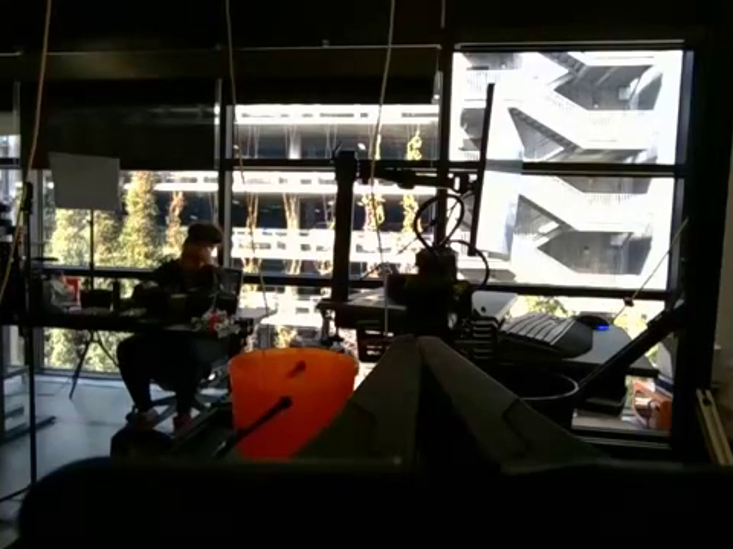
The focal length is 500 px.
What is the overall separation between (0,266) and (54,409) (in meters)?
1.368

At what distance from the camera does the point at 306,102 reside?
10.746ft

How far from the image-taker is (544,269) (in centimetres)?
336.2

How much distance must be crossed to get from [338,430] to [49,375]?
4.071m

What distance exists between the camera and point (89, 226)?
11.321ft

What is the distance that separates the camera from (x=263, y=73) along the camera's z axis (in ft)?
10.328

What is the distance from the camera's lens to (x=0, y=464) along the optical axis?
236.7cm

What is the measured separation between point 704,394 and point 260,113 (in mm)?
3131

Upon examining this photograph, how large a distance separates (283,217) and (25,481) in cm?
205.1

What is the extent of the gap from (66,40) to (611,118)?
3.571 meters

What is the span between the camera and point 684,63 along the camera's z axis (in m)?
3.095

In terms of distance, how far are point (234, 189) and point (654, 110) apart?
2.774m

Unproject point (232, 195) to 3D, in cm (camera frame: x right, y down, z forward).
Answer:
(-92.4, -54.2, 340.5)

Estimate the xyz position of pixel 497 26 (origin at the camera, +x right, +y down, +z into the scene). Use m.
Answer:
(0.823, -1.568, 3.137)

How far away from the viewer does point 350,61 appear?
10.179ft

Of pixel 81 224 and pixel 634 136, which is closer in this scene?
pixel 634 136

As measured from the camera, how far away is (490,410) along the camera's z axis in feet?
0.233

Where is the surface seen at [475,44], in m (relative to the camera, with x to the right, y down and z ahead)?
(0.702, -1.483, 3.203)

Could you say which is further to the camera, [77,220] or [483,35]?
[77,220]

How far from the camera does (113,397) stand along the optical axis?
329.8cm
